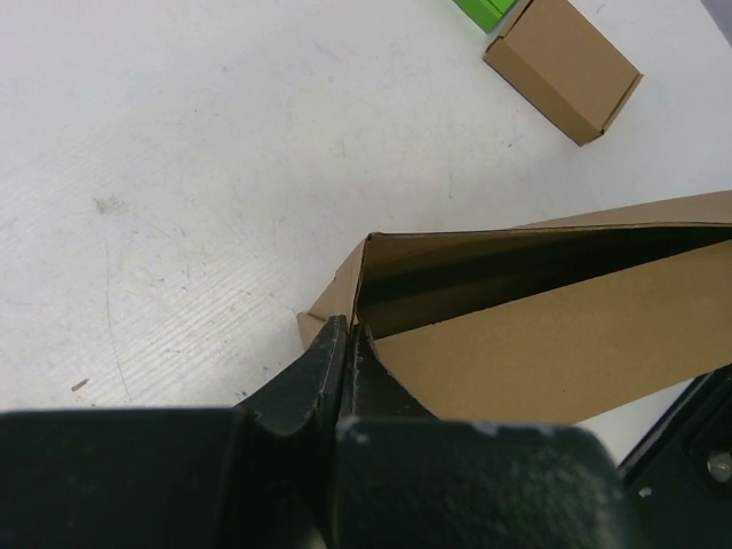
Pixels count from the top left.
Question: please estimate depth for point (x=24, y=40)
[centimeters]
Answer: Estimated at 32.5cm.

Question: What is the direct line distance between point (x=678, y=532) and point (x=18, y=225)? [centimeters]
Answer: Around 61.1cm, point to point.

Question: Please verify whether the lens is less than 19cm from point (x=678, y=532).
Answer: Nope

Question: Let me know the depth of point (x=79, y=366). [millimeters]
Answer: It's about 314mm away.

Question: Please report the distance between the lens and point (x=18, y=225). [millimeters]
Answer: Close to 313mm.

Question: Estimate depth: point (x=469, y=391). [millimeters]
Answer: Looks like 181mm.

